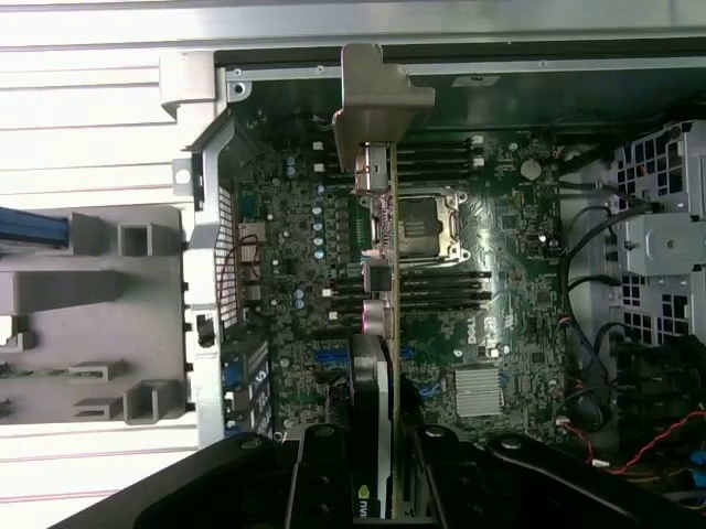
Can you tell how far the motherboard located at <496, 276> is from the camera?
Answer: 0.416 m
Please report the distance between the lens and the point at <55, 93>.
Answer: 0.424 m
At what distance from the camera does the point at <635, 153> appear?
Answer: 0.400 m
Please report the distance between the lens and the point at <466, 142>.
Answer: 0.409 m
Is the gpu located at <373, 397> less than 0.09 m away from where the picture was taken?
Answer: no
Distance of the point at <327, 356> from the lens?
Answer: 0.410 m
